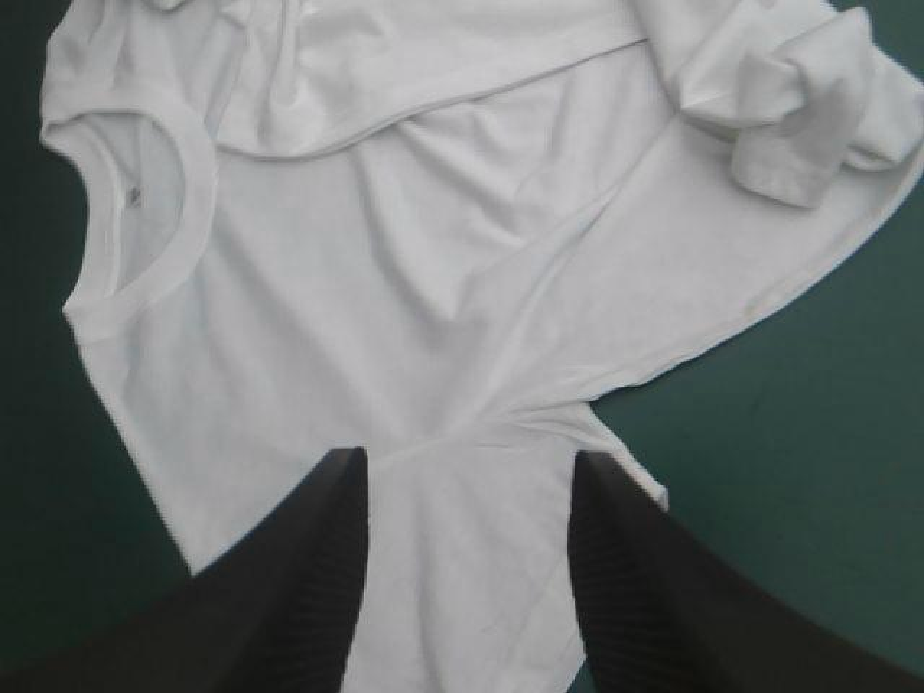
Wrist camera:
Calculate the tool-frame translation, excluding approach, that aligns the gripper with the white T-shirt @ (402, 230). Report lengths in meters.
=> left 0.036 m / down 0.029 m
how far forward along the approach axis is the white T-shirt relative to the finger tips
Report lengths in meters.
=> approx. 0.303 m
